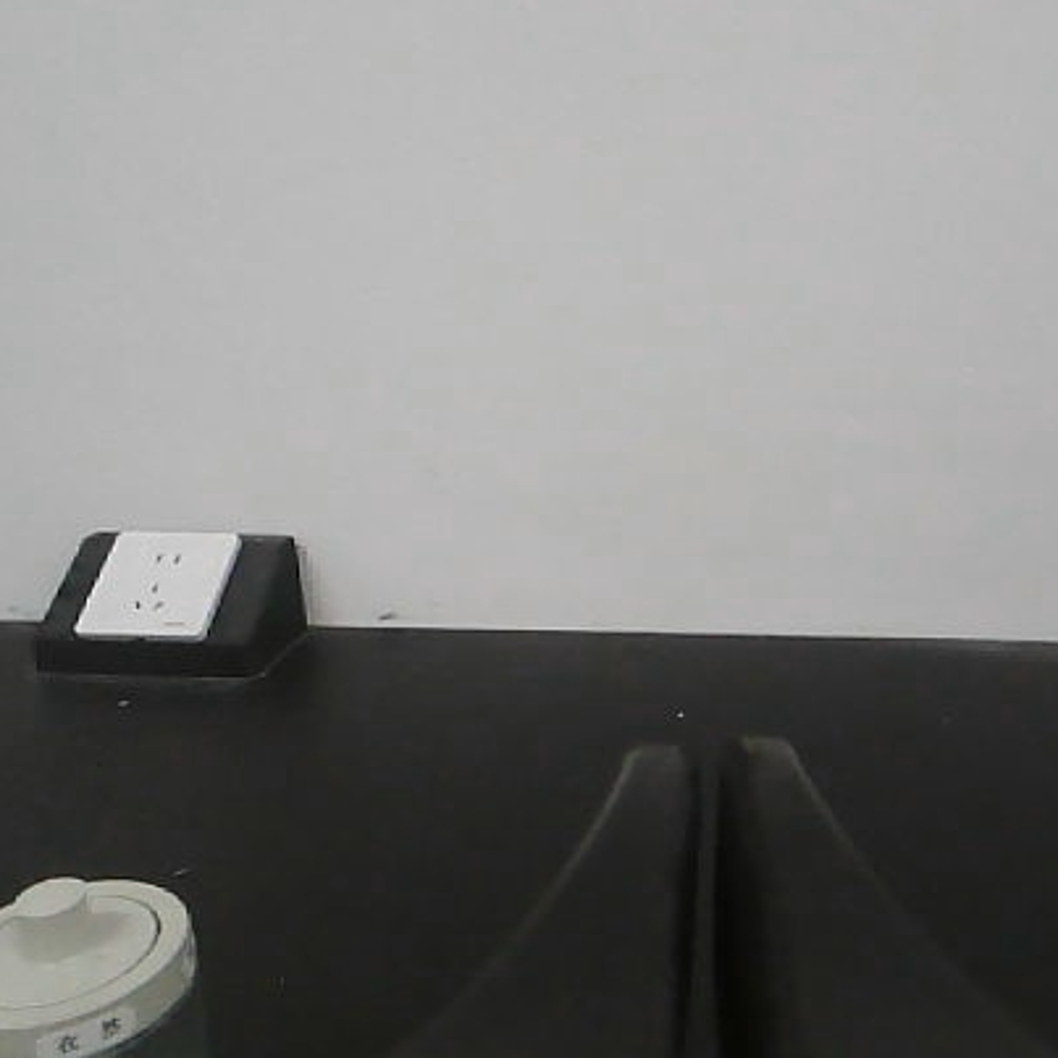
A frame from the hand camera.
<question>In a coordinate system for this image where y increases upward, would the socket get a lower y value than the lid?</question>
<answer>No</answer>
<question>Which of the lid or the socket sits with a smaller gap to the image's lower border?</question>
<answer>The lid</answer>
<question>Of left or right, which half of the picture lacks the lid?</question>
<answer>Right</answer>
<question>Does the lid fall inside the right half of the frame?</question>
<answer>No</answer>
